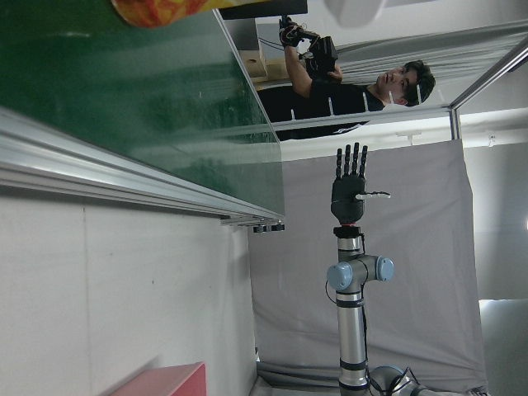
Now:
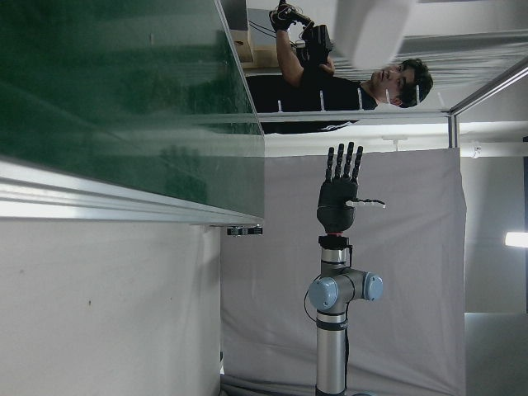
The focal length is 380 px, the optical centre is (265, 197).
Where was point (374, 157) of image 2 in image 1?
[383, 154]
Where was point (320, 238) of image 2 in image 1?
[335, 228]
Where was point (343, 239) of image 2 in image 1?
[355, 229]
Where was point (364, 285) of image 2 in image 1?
[376, 267]
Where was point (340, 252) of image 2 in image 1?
[354, 240]
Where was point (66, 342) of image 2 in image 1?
[140, 310]
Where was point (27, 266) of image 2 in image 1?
[114, 251]
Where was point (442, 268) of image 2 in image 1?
[454, 251]
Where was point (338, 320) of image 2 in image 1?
[355, 298]
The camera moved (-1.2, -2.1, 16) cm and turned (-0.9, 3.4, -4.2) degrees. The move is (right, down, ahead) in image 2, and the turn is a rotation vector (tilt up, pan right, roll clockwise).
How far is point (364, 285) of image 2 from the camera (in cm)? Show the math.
Same point in image 1: (376, 267)
Lens distortion: small
Corrected for the turn = (376, 267) rotated by (0.9, -3.4, 4.2) degrees = (347, 267)
Parallax in y = 267 - 285 = -18 px
Pixels from centre = 267 - 197 = 70 px
Depth = (focal length * move down - pixels from centre * move ahead) / parallax = (380 * (-2.1) - 70 * 16) / (-18) = (-798 - 1120) / (-18) = -1918 / (-18) = 106.6 cm
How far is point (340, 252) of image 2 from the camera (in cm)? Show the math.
Same point in image 1: (354, 240)
Lens distortion: small
Corrected for the turn = (354, 240) rotated by (0.9, -3.4, 4.2) degrees = (327, 239)
Parallax in x = 327 - 340 = -13 px
Pixels from centre = 327 - 265 = 62 px
Depth = (focal length * move right - pixels from centre * move ahead) / parallax = (380 * (-1.2) - 62 * 16) / (-13) = (-456 - 992) / (-13) = -1448 / (-13) = 111.4 cm
